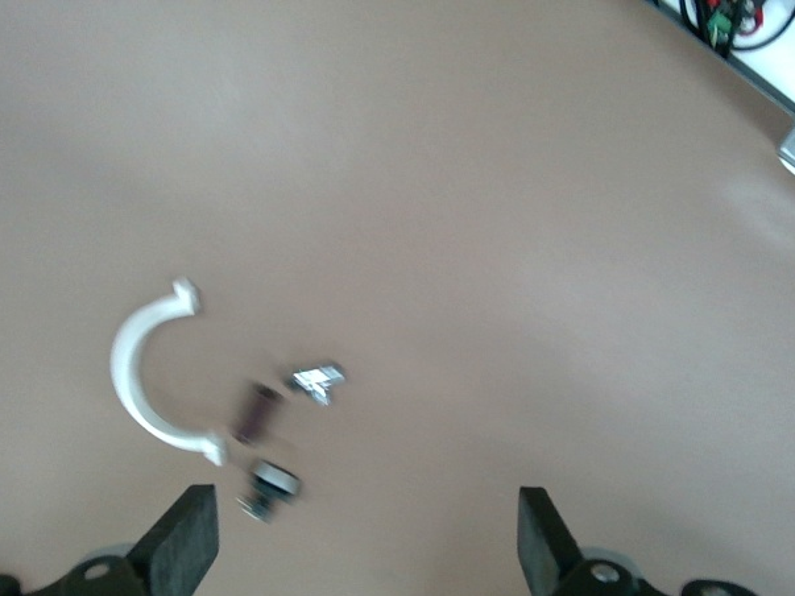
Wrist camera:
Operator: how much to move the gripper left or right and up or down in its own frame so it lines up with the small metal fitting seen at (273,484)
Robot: 5 inches to the left, then 6 inches down
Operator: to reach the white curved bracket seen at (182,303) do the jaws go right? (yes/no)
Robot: No
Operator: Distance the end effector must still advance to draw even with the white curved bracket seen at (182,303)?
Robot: 15 inches
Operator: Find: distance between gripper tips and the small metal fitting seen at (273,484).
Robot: 17 inches
